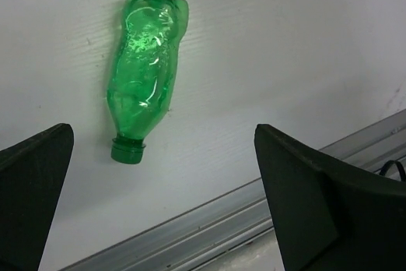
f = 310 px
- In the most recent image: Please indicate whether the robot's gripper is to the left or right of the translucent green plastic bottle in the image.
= right
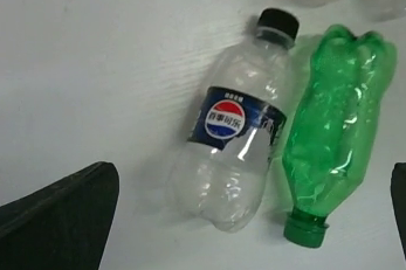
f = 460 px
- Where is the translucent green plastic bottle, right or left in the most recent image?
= right
